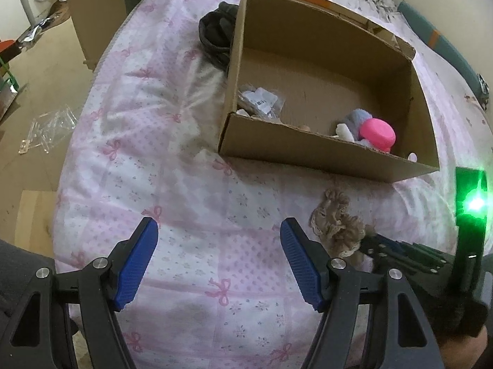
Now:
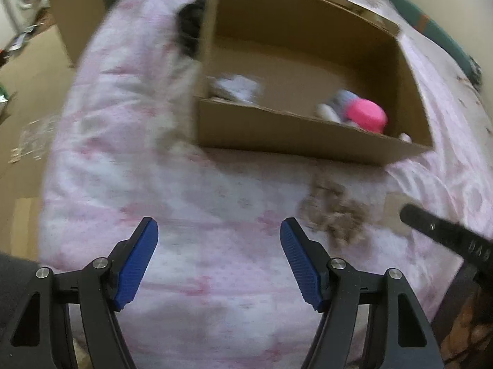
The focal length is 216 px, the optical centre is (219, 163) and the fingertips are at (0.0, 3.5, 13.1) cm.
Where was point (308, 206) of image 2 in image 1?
[317, 216]
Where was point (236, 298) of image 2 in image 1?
[251, 300]
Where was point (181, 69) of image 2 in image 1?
[203, 76]
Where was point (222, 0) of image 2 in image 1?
[248, 13]
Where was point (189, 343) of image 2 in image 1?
[205, 341]
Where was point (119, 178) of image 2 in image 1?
[143, 181]
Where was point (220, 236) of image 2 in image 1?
[239, 242]
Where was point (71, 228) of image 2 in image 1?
[92, 227]
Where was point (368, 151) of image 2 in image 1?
[378, 168]
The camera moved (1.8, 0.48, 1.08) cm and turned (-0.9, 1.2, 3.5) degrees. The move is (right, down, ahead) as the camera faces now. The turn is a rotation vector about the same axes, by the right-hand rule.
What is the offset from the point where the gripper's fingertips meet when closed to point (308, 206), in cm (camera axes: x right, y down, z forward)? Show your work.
Same point in image 1: (317, 216)
Lens distortion: too large to triangulate
Estimated depth ≈ 20.1 cm
Right of the camera ≈ 9.0 cm
Down from the camera ≈ 4.4 cm
From the fingertips = (right, down, depth) - fingertips = (9.0, 4.4, 20.1) - (0.0, 3.5, 13.1) = (9.0, 0.9, 7.0) cm
Is that point where the fingertips would close? no
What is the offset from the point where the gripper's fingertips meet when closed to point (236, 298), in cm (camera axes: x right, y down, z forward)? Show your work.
Same point in image 1: (251, 300)
Lens distortion: too large to triangulate
Estimated depth ≈ 14.8 cm
Right of the camera ≈ 1.4 cm
Down from the camera ≈ 10.9 cm
From the fingertips = (right, down, depth) - fingertips = (1.4, 10.9, 14.8) - (0.0, 3.5, 13.1) = (1.4, 7.4, 1.7) cm
Is that point where the fingertips would close? no
